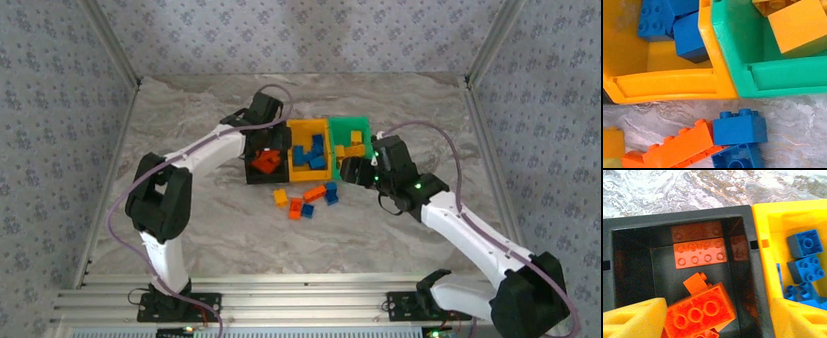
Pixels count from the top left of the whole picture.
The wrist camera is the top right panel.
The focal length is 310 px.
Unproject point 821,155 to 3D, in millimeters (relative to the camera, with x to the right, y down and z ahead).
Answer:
(78, 52, 225)

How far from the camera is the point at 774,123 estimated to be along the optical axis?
246 millimetres

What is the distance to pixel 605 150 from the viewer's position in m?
0.29

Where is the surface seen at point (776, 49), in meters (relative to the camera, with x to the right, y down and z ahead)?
(0.050, -0.028, 0.247)

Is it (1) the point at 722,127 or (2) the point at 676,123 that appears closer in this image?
(1) the point at 722,127

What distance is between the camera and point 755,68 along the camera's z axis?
20.7 cm

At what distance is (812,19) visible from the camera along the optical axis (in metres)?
0.21

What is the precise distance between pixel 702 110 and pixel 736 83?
0.229 feet

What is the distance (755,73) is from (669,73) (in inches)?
2.81

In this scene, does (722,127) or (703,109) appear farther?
(703,109)

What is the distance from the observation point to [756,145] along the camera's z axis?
24.3 cm

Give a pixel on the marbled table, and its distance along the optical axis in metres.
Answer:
(819,125), 0.229 metres

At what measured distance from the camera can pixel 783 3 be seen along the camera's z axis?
23.2 cm

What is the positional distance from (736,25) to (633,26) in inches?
5.11

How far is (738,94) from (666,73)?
0.197ft

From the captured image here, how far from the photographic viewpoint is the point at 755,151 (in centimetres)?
23.5

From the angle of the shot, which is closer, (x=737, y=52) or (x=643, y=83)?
(x=737, y=52)

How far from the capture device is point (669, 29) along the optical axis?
0.27 m
